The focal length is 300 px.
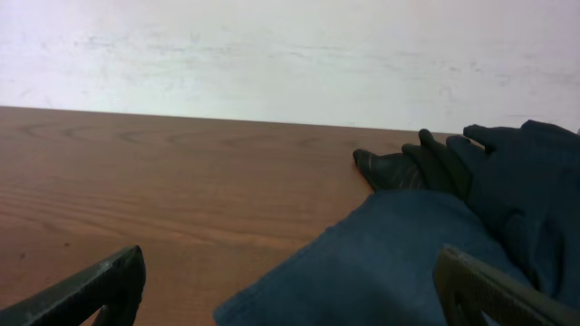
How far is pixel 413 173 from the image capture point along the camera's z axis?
0.413m

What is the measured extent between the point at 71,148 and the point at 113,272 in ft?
1.705

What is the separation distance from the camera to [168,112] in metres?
0.614

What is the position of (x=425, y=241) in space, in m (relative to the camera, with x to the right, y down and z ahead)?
(0.143, 0.083, 0.303)

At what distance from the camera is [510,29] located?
19.44 inches

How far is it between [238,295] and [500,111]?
58.4 cm

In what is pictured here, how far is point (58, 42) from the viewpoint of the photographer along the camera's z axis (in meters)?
0.561

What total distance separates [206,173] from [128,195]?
0.106 m

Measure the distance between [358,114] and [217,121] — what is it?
0.283 meters

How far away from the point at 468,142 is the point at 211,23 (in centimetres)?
46.1

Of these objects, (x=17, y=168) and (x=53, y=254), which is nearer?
(x=53, y=254)

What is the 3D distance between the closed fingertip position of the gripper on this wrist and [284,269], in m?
0.210

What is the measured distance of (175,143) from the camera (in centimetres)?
51.5

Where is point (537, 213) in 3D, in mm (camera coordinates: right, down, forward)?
(235, 48, 273)

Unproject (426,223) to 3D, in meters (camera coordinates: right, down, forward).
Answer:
(0.152, 0.067, 0.321)

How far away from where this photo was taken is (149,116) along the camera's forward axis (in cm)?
61.5

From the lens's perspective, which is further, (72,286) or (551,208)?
(551,208)

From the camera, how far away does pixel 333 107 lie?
1.906 feet

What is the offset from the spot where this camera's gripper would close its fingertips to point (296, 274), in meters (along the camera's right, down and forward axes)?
(0.009, 0.076, 0.192)

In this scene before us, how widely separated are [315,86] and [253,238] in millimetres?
341

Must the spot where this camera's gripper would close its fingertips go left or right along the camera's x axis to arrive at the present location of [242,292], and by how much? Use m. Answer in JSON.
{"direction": "left", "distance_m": 0.041}

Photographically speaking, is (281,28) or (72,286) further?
(281,28)

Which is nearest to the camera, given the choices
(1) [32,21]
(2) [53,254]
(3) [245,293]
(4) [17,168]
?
(3) [245,293]

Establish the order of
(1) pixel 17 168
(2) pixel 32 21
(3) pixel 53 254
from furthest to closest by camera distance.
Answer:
(2) pixel 32 21 → (1) pixel 17 168 → (3) pixel 53 254

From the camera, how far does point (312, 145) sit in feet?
1.729

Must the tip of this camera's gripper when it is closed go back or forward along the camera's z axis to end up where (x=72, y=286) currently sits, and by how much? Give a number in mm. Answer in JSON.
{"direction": "back", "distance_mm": 28}

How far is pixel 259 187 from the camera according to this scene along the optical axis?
41.3 cm
